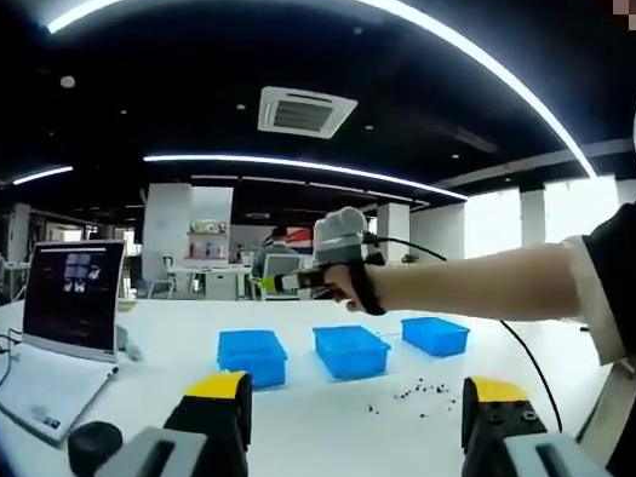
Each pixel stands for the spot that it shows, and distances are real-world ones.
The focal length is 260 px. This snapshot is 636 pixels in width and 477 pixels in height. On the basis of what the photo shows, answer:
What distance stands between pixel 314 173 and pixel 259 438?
4.411 meters

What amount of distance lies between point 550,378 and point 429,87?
249.2 cm

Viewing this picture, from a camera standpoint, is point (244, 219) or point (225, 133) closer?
point (225, 133)

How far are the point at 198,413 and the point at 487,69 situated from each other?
2.388m

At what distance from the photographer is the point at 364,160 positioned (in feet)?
12.641

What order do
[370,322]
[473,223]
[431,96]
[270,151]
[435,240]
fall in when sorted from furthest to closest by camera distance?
[435,240]
[473,223]
[270,151]
[431,96]
[370,322]

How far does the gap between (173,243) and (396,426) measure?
16.680 ft

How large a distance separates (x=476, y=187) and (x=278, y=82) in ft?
13.149

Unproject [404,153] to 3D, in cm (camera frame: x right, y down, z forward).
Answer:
(122.9, -128.1, 346.4)

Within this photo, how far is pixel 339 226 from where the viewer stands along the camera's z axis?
13.38 inches

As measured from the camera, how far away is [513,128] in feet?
7.238

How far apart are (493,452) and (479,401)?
0.095ft

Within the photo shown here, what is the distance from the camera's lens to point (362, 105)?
2.454 metres

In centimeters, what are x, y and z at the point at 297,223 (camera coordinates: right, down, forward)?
(-42.2, -30.9, 521.5)

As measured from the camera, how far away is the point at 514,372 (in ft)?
1.118

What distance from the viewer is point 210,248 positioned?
12.721 ft

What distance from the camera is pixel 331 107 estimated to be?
2.324m

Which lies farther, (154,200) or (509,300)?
(154,200)

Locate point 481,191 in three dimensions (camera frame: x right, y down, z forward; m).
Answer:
(3.133, -0.983, 4.177)

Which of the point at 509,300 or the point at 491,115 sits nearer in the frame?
the point at 509,300

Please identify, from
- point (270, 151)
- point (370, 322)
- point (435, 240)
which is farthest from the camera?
point (435, 240)

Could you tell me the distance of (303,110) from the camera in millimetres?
2410

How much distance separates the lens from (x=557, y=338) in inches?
18.08
